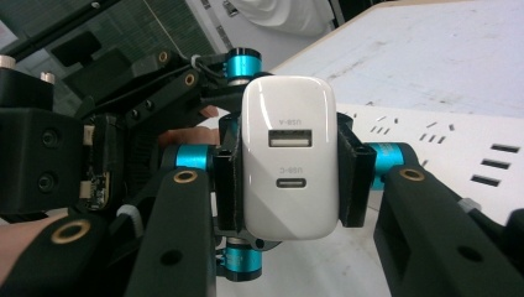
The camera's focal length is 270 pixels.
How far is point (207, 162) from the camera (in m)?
0.091
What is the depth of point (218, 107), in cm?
12.5
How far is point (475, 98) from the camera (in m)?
0.245
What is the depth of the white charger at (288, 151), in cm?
9.4
